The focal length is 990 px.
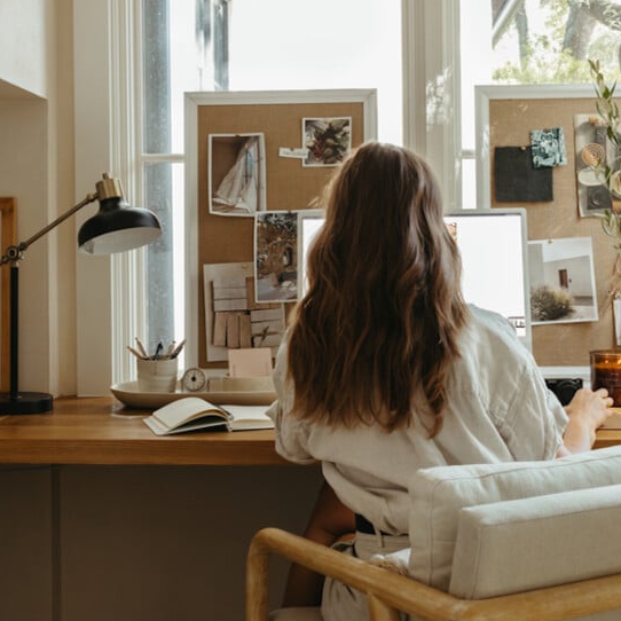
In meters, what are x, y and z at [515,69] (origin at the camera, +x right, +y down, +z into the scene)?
(0.55, -0.65, 2.69)

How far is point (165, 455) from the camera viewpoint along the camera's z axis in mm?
1988

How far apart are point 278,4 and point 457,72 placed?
0.53 meters

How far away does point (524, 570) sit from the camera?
3.84 ft

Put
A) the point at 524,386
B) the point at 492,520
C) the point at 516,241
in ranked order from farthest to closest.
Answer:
1. the point at 516,241
2. the point at 524,386
3. the point at 492,520

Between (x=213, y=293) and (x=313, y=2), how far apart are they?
86 centimetres

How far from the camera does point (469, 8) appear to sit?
2705 mm

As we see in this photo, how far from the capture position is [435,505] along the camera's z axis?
1.24 metres

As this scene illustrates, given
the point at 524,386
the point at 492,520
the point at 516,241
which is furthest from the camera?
the point at 516,241

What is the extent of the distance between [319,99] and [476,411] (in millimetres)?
1288

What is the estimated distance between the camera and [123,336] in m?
2.71

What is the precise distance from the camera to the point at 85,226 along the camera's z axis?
2.31m

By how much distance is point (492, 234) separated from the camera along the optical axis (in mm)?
2427

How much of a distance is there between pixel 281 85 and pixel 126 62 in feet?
1.40

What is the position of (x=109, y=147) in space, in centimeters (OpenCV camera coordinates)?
(-54, -43, 266)

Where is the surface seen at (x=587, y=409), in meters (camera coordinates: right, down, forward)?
(0.56, 0.20, 1.99)

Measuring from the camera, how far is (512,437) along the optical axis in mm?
1643

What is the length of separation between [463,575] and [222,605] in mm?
1621

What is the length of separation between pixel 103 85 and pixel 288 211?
60cm

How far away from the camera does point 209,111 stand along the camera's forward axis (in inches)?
105

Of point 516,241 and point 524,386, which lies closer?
point 524,386

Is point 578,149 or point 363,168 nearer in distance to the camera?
point 363,168
